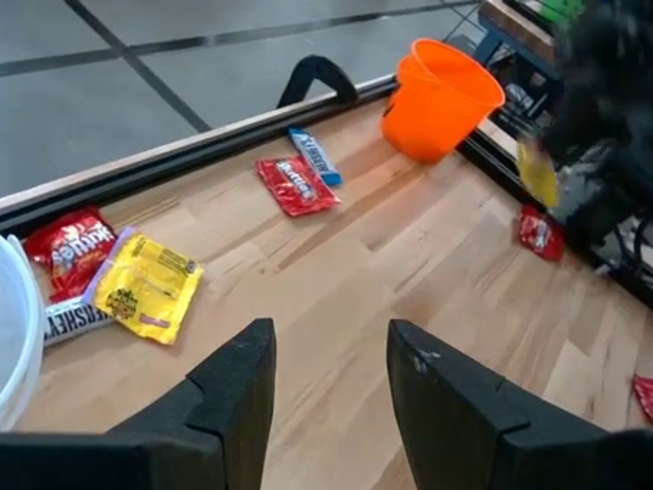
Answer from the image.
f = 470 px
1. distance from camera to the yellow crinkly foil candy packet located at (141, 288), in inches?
14.2 in
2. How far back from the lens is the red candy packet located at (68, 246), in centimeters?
35.3 cm
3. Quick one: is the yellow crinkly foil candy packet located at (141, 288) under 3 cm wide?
no
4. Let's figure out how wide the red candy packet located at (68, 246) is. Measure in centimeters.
5.6 cm
